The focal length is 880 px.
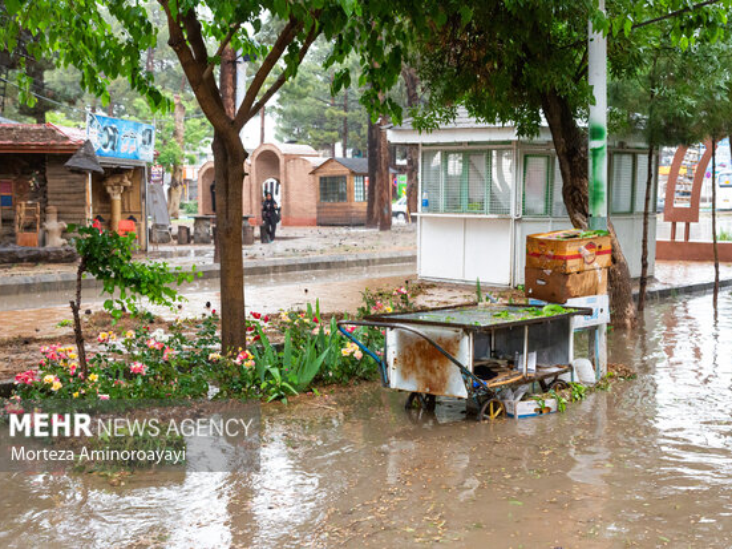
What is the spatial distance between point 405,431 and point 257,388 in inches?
61.4

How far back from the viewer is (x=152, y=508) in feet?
17.9

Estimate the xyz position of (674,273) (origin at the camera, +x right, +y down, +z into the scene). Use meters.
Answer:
(7.19, -0.03, 20.53)

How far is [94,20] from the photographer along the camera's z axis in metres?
9.01

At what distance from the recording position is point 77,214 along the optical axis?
77.8ft

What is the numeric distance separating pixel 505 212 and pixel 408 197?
2825cm

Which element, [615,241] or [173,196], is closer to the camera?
[615,241]

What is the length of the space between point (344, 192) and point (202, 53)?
119ft

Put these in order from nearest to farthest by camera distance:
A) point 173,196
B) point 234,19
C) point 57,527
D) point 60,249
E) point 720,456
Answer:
point 57,527
point 720,456
point 234,19
point 60,249
point 173,196

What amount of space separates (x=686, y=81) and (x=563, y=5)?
383cm

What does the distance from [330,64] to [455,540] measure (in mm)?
4563

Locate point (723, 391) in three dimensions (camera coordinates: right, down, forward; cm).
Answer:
(356, 116, 876)

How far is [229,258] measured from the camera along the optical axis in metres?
8.53

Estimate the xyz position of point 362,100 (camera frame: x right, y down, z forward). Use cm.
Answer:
(-4, -175, 892)

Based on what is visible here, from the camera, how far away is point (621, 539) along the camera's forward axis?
4.94m

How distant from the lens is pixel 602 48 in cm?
919

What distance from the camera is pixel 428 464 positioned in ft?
20.9

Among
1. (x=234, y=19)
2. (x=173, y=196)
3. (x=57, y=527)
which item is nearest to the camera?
(x=57, y=527)

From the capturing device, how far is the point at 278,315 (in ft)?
40.7

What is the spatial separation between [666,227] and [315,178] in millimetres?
17532

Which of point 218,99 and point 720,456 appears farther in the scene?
point 218,99

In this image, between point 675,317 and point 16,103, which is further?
point 16,103

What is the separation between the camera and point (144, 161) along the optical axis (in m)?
26.3
